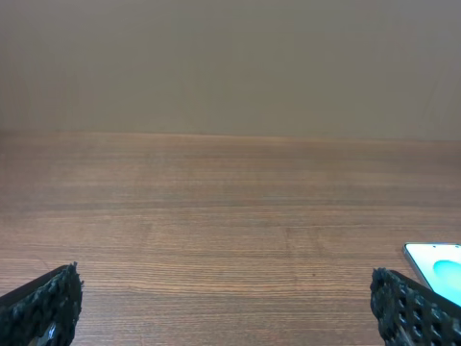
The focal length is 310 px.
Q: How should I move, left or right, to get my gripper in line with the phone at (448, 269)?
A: Right.
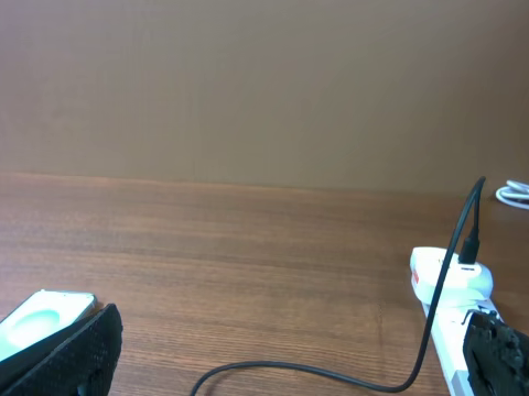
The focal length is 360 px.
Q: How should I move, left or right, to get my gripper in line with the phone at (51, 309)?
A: Left.
